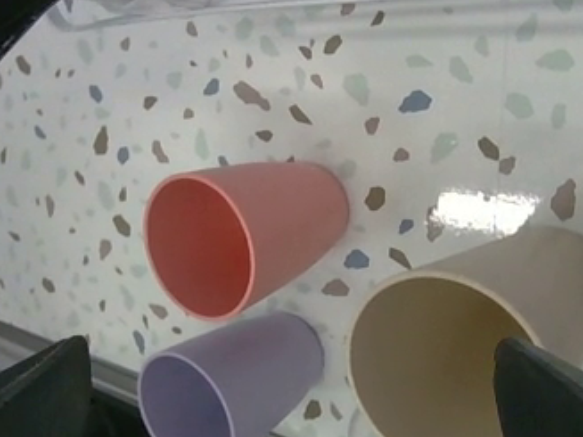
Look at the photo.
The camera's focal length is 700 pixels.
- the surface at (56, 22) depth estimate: 20.6 inches.
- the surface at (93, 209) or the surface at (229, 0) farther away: The surface at (93, 209).
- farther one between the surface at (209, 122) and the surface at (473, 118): The surface at (209, 122).
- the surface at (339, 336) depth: 17.8 inches.
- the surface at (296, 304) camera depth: 18.4 inches.
